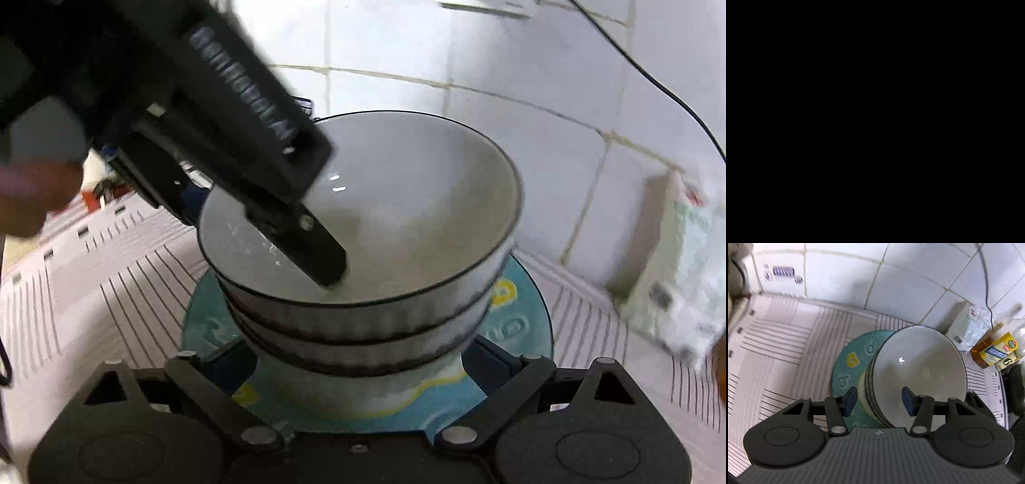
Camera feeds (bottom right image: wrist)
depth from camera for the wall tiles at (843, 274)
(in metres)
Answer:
Looks like 0.236 m.
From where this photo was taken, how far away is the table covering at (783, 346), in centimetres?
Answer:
The camera is 21.5 cm from the table covering at (783, 346).
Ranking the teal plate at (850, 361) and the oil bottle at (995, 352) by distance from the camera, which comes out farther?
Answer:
The oil bottle.
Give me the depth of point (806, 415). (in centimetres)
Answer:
It's roughly 6.8 cm from the lens.
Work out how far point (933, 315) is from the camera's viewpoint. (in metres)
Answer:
Approximately 0.323 m.
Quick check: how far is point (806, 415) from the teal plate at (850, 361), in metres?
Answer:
It comes to 0.144 m.
